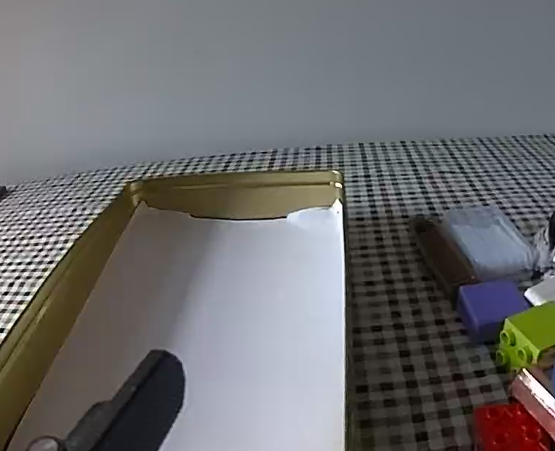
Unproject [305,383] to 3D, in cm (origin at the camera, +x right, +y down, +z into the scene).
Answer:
(1.3, 8.6, 23.3)

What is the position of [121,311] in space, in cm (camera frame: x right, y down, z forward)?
(-11.3, 6.0, 30.0)

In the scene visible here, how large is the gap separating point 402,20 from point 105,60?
0.391 m

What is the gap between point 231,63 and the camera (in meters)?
0.539

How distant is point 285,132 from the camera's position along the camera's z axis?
0.580m

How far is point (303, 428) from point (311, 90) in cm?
44.1

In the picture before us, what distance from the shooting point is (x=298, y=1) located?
0.498 meters

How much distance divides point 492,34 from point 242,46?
0.326 m

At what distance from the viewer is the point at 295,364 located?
24.8cm

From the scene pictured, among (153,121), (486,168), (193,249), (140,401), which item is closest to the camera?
(140,401)

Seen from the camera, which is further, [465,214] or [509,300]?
[465,214]

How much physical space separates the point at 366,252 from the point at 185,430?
0.654 ft

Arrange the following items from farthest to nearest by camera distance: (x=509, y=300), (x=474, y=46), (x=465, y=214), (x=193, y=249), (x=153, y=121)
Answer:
1. (x=153, y=121)
2. (x=474, y=46)
3. (x=193, y=249)
4. (x=465, y=214)
5. (x=509, y=300)

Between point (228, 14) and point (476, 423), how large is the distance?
0.508 meters

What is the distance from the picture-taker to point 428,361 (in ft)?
0.783

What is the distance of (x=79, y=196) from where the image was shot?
0.515 metres

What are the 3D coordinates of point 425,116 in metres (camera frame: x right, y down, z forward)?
(0.195, -0.148, 0.559)

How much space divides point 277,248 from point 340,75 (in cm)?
28.9

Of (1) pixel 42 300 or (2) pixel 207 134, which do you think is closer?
(1) pixel 42 300

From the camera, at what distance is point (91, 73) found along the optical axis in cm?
54.6

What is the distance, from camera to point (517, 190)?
41.4 cm

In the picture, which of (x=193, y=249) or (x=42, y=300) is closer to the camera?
(x=42, y=300)

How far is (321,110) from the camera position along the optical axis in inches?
22.18
